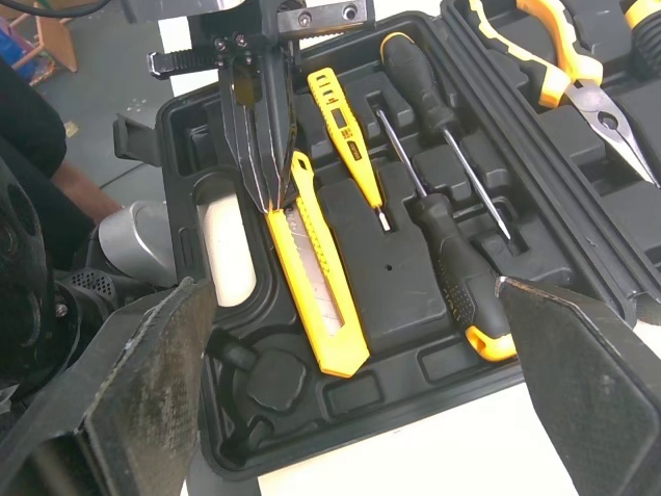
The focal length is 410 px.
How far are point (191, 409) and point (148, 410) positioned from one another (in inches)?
0.77

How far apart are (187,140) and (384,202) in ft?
0.449

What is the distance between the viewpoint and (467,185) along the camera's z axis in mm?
211

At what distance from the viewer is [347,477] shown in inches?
6.90

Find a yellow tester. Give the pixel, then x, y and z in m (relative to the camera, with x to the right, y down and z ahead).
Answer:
[346,133], at (0.009, -0.066, 0.238)

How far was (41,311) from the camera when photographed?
0.812 ft

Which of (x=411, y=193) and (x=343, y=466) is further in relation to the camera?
(x=411, y=193)

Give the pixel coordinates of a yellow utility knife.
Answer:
(314, 301)

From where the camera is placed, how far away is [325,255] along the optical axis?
204 mm

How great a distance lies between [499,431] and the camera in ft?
0.568

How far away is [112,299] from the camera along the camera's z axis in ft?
1.098

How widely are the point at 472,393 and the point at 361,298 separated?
0.063m

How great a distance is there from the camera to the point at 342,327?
193 mm

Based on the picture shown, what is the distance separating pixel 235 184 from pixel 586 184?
180 mm

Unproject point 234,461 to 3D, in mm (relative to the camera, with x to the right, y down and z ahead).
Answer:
(-41, 90, 172)

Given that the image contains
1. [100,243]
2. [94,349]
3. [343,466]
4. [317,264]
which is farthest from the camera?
[100,243]

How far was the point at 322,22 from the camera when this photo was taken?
7.30 inches

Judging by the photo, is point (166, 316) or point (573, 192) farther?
point (573, 192)

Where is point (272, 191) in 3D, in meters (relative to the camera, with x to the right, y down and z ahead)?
(-0.030, -0.028, 0.208)
